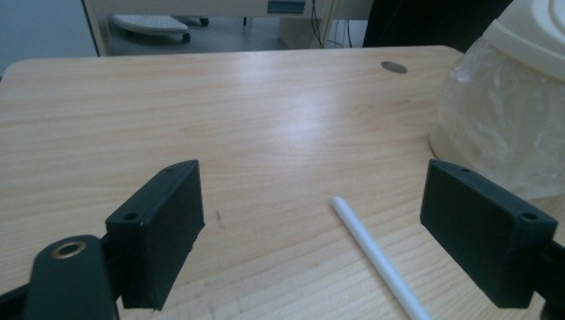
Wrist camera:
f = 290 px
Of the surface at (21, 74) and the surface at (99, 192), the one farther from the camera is the surface at (21, 74).
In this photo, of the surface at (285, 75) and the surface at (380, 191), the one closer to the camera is the surface at (380, 191).
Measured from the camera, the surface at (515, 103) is 241 mm away.
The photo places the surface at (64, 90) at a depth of 318 mm.
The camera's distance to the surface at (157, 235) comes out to 69 mm.
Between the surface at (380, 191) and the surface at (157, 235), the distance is 242 mm.
